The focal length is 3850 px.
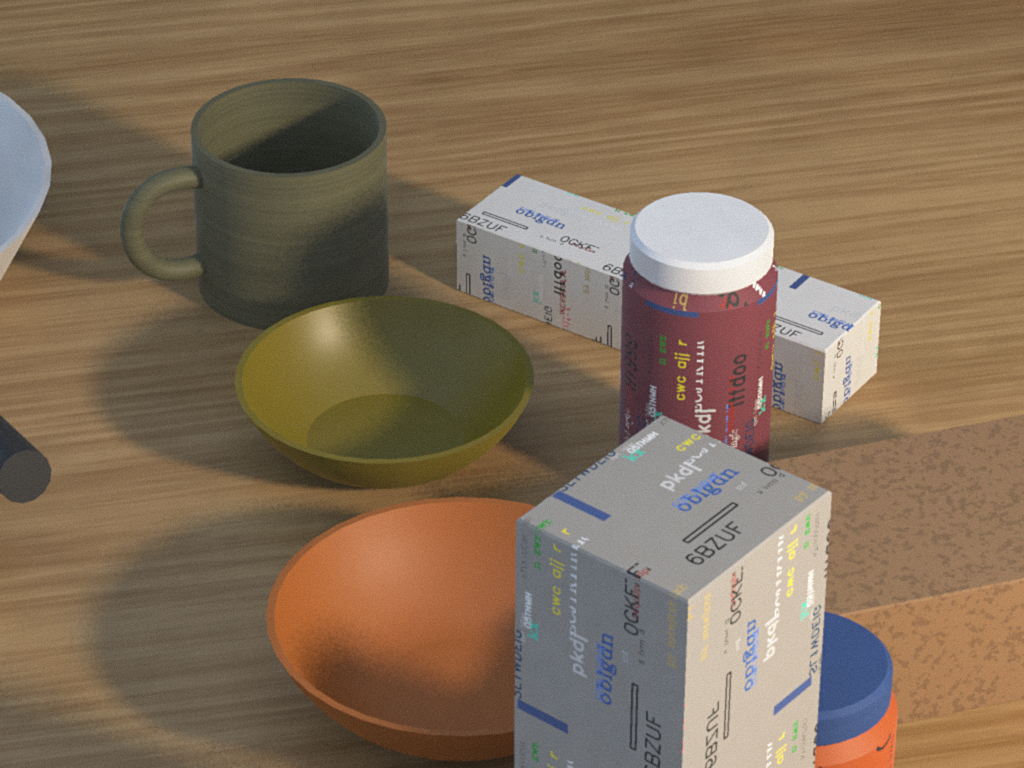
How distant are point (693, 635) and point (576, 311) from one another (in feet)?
1.681

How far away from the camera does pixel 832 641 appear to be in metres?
1.319

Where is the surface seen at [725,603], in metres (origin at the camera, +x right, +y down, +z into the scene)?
(0.065, 0.067, 1.176)

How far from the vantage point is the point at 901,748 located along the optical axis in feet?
4.734

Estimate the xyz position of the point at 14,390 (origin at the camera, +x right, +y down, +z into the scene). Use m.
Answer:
(-0.212, 0.003, 1.637)

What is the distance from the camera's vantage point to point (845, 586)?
4.688 ft

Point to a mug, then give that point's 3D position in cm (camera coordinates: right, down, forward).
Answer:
[277,219], at (-10.0, -7.0, 164.3)

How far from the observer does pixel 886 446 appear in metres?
1.504

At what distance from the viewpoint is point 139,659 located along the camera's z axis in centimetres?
148.5

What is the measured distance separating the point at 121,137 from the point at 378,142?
0.202 metres

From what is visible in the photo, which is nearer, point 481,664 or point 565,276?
point 481,664

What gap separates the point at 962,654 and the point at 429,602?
20.9cm

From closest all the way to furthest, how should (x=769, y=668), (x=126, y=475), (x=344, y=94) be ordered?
(x=769, y=668) → (x=126, y=475) → (x=344, y=94)

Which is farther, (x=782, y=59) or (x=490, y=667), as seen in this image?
(x=782, y=59)

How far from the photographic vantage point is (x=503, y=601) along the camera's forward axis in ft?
4.919

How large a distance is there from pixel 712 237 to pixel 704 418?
7.4 centimetres

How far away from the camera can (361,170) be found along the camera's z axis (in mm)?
1647

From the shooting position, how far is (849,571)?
143.7cm
